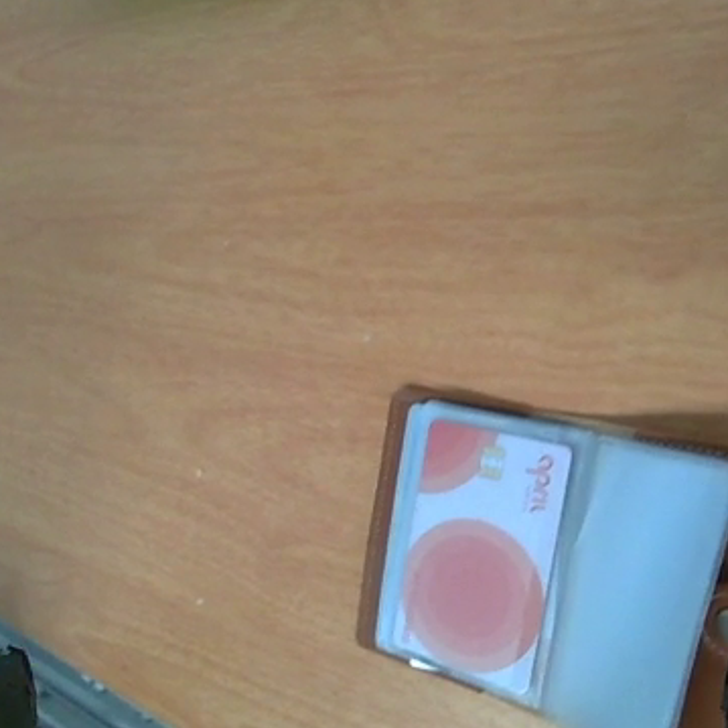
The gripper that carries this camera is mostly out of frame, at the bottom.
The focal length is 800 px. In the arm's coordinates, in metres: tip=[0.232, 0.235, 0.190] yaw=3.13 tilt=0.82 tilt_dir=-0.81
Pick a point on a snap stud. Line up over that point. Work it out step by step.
Snap stud: at (726, 625)
Spot straight below the gripper: (707, 583)
Offset right in the image ≈ 0.002 m
Offset up in the image ≈ -0.012 m
Image right, in the arm's axes = (cos(yaw), sin(yaw)) = (cos(3.13), sin(3.13)) = (-1.000, 0.012)
Image up, in the arm's axes = (-sin(yaw), cos(yaw)) = (-0.012, -1.000)
Move = offset right · image right + offset up · image up = 0.002 · (-1.000, 0.012) + (-0.012) · (-0.012, -1.000) = (-0.002, 0.012) m
Goal = tip + move = (0.232, 0.235) + (-0.002, 0.012) = (0.230, 0.247) m
Length of the move = √((-0.002)² + 0.012²) = 0.012 m
Lined up before the move (within 0.02 m)? 0.012 < 0.02, so yes
